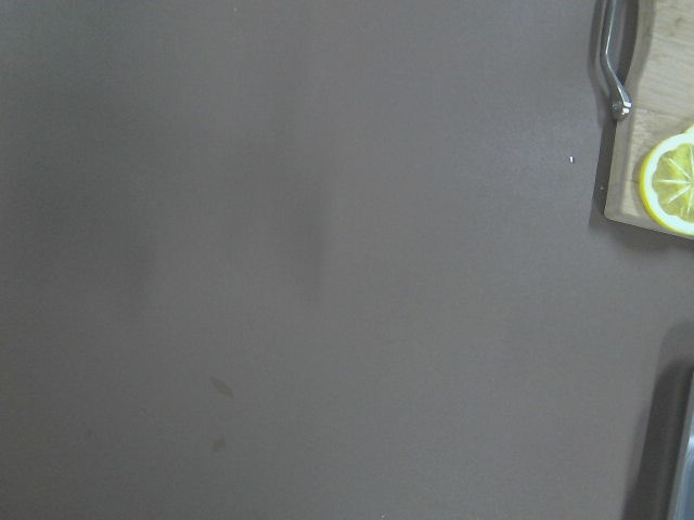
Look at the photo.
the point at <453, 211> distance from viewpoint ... 287 mm.
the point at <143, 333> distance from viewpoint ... 261 mm.
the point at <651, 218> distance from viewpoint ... 282 mm.
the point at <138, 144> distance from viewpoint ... 269 mm.
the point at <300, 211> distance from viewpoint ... 276 mm.
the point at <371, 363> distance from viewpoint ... 274 mm.
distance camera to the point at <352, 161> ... 282 mm.
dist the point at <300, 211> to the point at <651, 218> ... 196 mm.
